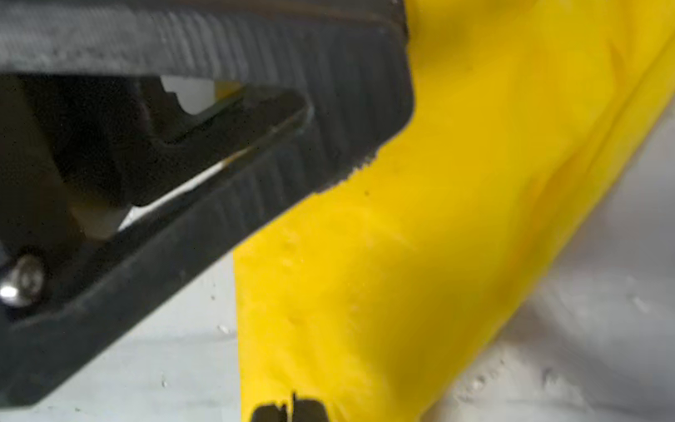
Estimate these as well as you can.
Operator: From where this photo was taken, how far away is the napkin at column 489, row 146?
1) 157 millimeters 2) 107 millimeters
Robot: 2
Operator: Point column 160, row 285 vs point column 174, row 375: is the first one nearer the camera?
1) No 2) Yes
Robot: 2
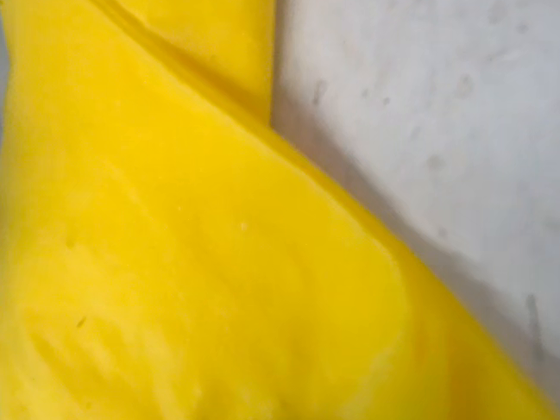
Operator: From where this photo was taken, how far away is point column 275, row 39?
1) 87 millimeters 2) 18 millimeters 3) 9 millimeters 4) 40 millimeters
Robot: 1
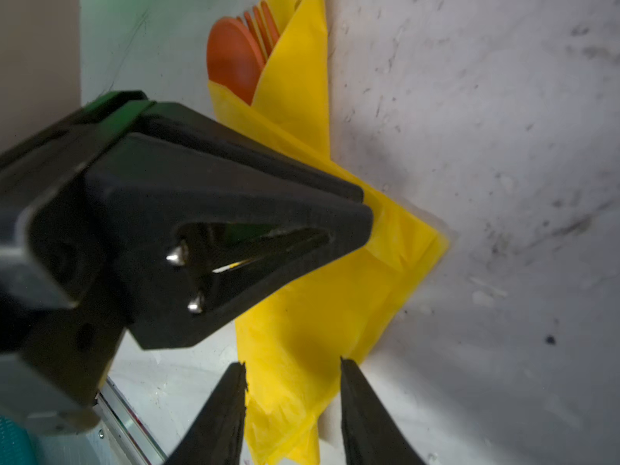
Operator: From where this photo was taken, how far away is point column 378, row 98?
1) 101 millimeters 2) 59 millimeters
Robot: 1
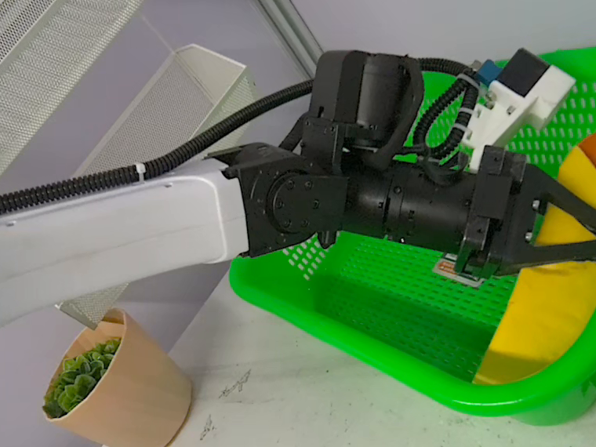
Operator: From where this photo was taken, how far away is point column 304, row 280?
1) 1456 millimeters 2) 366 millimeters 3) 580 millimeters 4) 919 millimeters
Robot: 3
